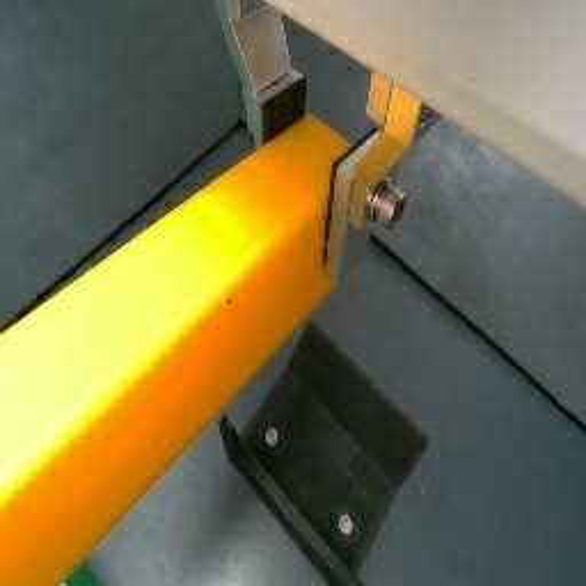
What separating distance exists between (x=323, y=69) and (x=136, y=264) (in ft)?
1.143

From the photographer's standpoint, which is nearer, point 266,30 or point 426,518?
point 266,30

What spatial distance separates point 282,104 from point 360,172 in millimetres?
47

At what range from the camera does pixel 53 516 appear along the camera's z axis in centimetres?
9.5

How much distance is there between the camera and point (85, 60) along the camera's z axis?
33.9 centimetres

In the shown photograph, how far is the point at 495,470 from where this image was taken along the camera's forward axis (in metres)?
0.307

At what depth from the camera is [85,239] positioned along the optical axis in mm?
355

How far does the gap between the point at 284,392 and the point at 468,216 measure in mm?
220

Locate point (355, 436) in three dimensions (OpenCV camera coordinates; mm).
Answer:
(59, 89, 302)

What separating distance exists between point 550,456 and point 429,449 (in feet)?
0.363

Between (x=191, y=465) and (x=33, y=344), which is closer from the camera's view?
(x=33, y=344)

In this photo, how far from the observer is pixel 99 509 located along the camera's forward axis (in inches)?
4.27

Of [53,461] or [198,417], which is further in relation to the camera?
[198,417]

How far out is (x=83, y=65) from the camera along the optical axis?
339 mm

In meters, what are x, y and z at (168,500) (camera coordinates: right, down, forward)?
(-0.093, 0.122, 0.282)

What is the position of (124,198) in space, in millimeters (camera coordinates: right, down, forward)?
(-169, -76, 373)

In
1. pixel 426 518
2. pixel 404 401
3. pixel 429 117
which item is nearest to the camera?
pixel 429 117

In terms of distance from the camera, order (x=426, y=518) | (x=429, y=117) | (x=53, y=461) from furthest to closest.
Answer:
(x=426, y=518) > (x=429, y=117) > (x=53, y=461)

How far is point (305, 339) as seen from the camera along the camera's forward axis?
1.028ft

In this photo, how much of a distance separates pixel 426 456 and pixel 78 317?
29.2 cm

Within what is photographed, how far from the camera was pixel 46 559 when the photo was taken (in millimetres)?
101

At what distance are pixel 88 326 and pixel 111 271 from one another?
1.6 centimetres

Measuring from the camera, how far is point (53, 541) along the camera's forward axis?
0.328 ft
